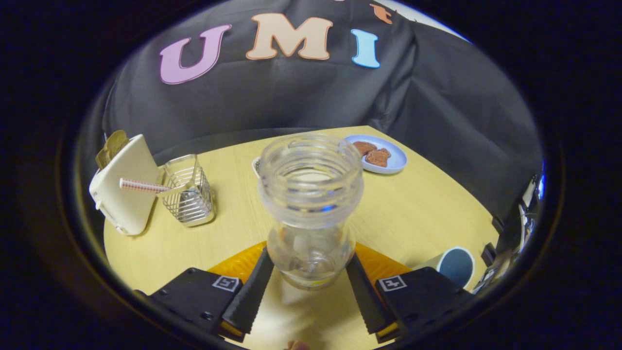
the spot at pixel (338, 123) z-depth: 690 mm
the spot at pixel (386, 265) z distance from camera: 91 mm
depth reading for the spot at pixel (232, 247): 200 mm
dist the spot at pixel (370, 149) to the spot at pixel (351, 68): 469 mm
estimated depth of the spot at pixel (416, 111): 759 mm
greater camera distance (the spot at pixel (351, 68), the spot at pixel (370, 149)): The spot at pixel (351, 68)
